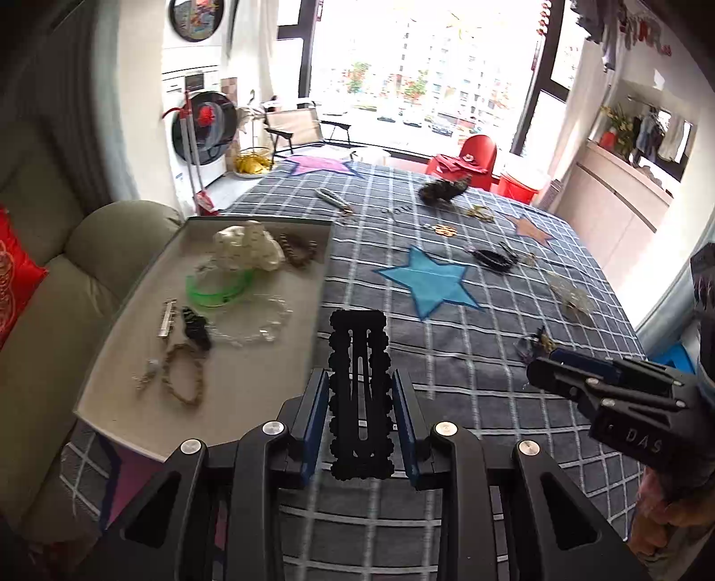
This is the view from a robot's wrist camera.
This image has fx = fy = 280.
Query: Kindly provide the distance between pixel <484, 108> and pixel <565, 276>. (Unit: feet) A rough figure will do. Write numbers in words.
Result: Six feet.
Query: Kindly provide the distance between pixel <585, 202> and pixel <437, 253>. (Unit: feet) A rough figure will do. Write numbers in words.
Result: Six feet.
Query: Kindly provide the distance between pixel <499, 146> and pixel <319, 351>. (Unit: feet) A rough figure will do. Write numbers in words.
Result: Eight feet.
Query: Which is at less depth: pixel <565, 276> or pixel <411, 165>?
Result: Pixel <565, 276>.
